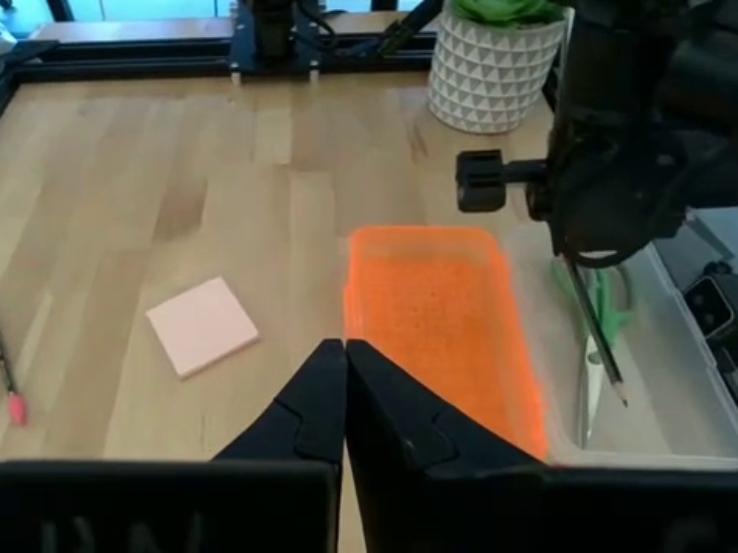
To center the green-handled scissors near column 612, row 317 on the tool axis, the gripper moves 25.9 cm to the right and 12.2 cm down.
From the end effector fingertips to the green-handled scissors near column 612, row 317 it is 41.2 cm.
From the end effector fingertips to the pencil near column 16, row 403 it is 38.7 cm.
